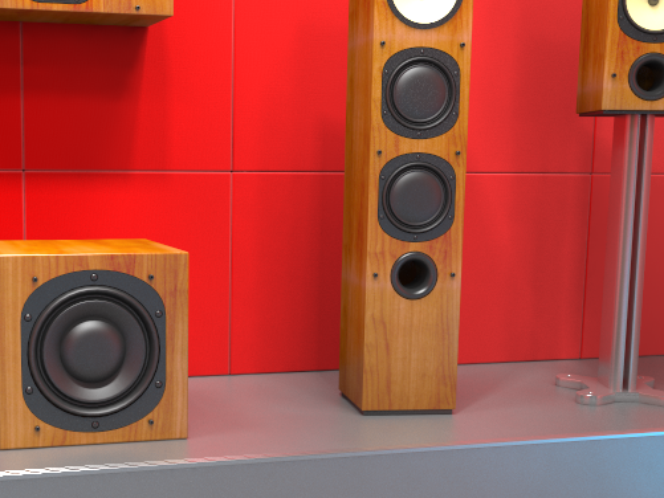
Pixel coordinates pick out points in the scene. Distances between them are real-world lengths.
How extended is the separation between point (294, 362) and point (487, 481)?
2.64 feet

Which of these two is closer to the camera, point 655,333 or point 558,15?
point 558,15

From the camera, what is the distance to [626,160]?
269 centimetres

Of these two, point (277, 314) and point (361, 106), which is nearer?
point (361, 106)

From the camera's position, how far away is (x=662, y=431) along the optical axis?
7.90 ft

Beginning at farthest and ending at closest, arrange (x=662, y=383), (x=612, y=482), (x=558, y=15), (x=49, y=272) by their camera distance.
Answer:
(x=558, y=15) > (x=662, y=383) > (x=612, y=482) > (x=49, y=272)

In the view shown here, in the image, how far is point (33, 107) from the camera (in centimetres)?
266

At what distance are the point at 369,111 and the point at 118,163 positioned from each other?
65cm

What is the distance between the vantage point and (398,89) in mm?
2427

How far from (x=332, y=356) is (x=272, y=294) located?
231mm

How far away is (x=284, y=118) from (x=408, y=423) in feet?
2.85

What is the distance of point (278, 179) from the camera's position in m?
2.90

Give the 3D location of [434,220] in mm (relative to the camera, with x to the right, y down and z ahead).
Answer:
(208, -57, 2471)

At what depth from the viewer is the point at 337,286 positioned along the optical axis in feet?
9.77

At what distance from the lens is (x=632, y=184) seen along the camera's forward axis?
2676mm

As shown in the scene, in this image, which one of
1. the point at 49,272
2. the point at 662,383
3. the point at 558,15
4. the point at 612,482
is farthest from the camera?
the point at 558,15

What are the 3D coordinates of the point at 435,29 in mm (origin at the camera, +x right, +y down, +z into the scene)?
(203, -437, 2435)

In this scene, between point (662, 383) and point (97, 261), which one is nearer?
point (97, 261)

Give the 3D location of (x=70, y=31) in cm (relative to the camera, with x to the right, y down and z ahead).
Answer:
(-59, -50, 268)

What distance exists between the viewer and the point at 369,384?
247cm

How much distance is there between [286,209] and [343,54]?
15.8 inches

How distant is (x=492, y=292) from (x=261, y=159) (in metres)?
0.73

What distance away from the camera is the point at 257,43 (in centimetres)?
285
